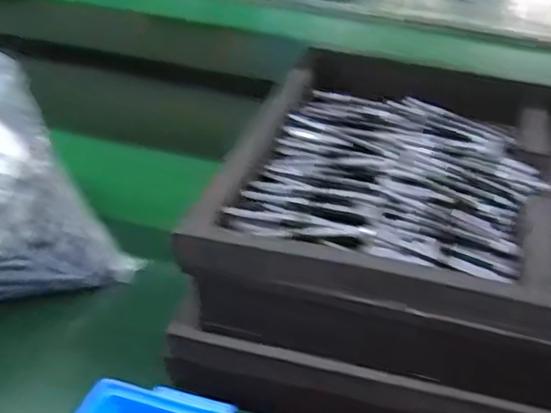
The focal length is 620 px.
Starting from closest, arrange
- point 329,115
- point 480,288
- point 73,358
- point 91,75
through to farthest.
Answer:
point 480,288 → point 329,115 → point 73,358 → point 91,75

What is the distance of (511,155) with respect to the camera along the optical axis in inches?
17.99

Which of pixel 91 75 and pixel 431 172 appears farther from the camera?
pixel 91 75

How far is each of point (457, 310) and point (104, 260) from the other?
0.317 metres

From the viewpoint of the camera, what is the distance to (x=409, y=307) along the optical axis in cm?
37.0

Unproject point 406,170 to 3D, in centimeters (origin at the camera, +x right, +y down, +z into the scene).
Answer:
(9.6, -2.6, 44.3)

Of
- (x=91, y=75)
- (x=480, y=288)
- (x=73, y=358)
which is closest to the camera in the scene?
(x=480, y=288)

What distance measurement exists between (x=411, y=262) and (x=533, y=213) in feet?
0.317

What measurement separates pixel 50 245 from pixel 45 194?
0.137 feet

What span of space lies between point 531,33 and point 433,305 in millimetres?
901

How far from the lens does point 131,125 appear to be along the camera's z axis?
1006mm

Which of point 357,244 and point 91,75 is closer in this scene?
point 357,244

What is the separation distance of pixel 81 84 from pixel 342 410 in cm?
66.8

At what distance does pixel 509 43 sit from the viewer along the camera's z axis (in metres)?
1.080

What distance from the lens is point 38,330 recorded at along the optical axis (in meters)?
0.583

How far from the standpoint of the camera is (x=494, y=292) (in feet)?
1.157

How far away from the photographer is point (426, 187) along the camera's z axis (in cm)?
42.8

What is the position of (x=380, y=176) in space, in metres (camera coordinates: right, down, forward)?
(0.077, -0.022, 0.439)

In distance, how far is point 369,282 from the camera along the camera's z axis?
0.372 m

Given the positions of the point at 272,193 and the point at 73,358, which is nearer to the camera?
the point at 272,193

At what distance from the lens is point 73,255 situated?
0.543 metres

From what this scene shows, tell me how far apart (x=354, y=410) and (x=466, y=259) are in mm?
201

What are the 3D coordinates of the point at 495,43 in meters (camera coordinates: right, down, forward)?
(0.402, -0.296, 1.091)
